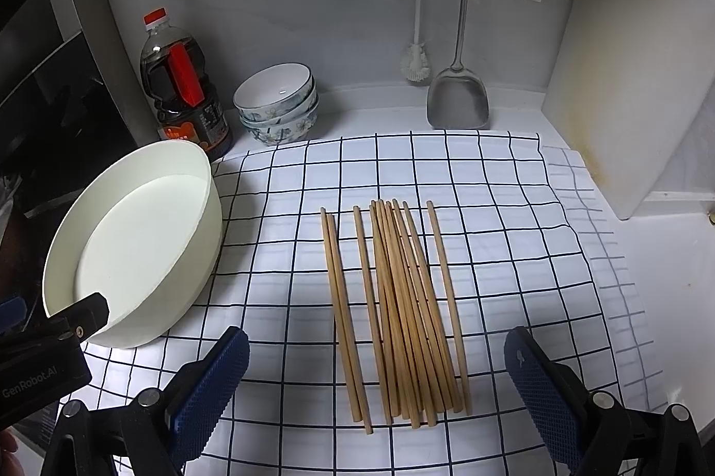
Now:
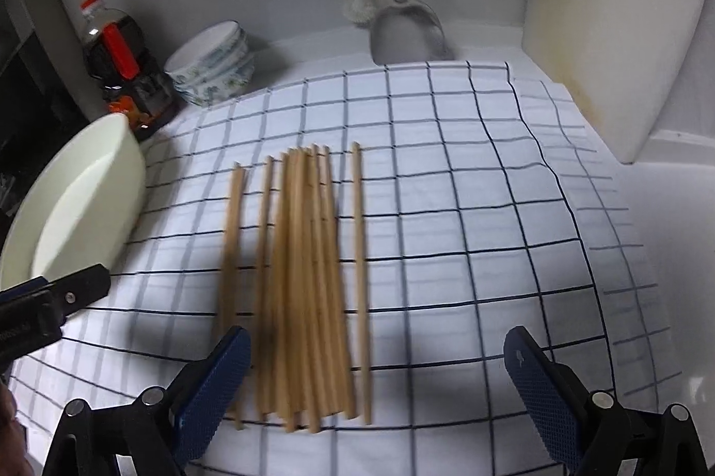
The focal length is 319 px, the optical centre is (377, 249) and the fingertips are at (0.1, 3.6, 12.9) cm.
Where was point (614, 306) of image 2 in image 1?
[615, 327]
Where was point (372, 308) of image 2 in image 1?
[463, 333]
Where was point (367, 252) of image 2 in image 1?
[454, 292]
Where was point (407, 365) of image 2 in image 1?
[490, 374]
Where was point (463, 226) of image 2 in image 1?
[517, 273]
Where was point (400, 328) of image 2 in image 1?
[484, 347]
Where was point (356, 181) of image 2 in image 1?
[436, 235]
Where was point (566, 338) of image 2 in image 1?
[585, 349]
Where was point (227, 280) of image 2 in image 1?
[340, 315]
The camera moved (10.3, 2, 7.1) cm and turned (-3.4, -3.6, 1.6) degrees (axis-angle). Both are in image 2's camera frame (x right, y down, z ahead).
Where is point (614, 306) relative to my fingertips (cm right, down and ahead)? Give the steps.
Same point in image 1: (615, 327)
Lens distortion: too large to triangulate
Depth ≈ 18.6 cm
Right of the camera ≈ 17.6 cm
Down from the camera ≈ 4.2 cm
From the fingertips = (right, down, depth) - fingertips = (17.6, 4.2, 18.6) - (0.1, 3.6, 12.9) = (17.5, 0.6, 5.7) cm
Between the fingers? no
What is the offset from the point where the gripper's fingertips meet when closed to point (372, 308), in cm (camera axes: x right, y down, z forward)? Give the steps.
Same point in image 1: (463, 333)
Lens distortion: small
Corrected for the turn = (463, 333) rotated by (3.4, 3.6, -1.6) degrees = (486, 312)
Shift in x = 486 - 372 = 114 px
Pixels from centre = 486 - 377 = 109 px
Depth = (focal length · move right - pixels from centre · move ahead) / shift = (319 · 10.3 - 109 · 7.1) / 114 = (3285.7 - 773.9) / 114 = 2511.8 / 114 = 22.0 cm
Right of the camera = (x - centre x) · depth / focal length = (372 - 377) · 22.0 / 319 = -0.3 cm
Down from the camera = (y - centre y) · depth / focal length = (308 - 249) · 22.0 / 319 = 4.1 cm
From the fingertips = (right, down, depth) - fingertips = (-0.3, 4.1, 22.0) - (0.1, 3.6, 12.9) = (-0.4, 0.5, 9.1) cm
Between the fingers? no
